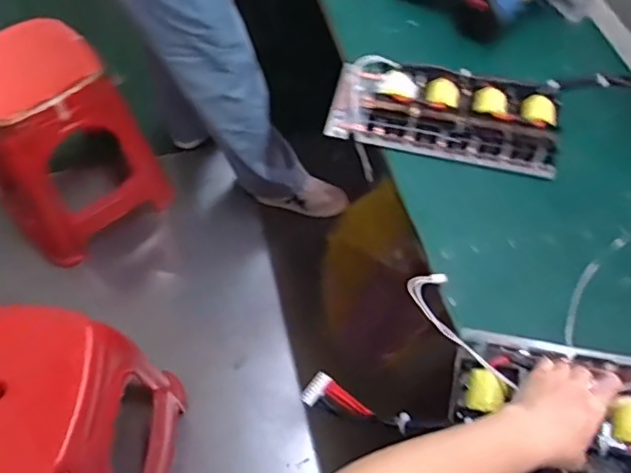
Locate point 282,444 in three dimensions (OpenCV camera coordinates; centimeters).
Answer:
(-7.3, 45.3, 125.0)

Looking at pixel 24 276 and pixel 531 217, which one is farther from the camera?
pixel 24 276

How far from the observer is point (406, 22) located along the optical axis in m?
0.914

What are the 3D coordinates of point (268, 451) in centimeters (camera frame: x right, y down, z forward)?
(-10.1, 46.5, 124.3)

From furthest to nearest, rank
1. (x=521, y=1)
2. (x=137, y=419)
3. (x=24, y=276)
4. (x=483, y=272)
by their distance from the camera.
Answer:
(x=24, y=276) → (x=137, y=419) → (x=521, y=1) → (x=483, y=272)

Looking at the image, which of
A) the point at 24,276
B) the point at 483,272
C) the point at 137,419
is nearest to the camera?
the point at 483,272

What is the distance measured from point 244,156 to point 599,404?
1033 mm

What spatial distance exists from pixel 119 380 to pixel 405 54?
71.4cm

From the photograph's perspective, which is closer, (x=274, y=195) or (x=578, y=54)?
(x=578, y=54)

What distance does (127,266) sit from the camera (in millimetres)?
1606

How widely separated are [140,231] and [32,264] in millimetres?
300

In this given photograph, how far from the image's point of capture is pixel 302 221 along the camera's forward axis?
1.528 metres

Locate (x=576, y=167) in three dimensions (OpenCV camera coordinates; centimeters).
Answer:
(32.7, -8.7, 73.2)

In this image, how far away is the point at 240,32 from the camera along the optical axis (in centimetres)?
117.4

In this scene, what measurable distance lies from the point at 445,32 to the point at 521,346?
1.733 ft

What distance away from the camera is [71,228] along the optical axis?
53.64 inches

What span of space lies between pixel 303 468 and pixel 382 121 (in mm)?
820

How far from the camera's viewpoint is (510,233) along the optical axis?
0.686m

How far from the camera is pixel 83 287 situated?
157.2cm

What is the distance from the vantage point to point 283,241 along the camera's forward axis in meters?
1.556

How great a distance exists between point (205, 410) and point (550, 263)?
0.870 metres

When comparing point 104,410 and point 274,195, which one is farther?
point 274,195

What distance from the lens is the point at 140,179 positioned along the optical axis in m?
1.385
